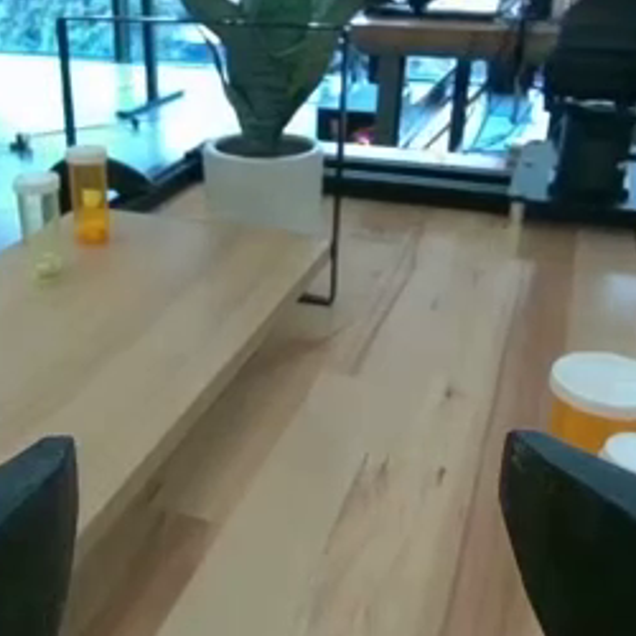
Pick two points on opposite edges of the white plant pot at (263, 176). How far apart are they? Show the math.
True size ≈ 9.1 cm
Edge pixels: (204, 184), (321, 184)
Size in pixels = 321 − 204 = 117 px
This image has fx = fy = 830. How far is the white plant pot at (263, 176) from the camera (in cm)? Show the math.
Distance = focal length × true size / size in pixels = 830 × 9.1 / 117 = 64.6 cm
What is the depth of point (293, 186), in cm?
62.6
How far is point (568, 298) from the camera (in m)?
0.569
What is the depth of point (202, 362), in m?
0.403
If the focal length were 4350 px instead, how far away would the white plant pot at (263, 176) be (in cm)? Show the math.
Distance = focal length × true size / size in pixels = 4350 × 9.1 / 117 = 338.3 cm
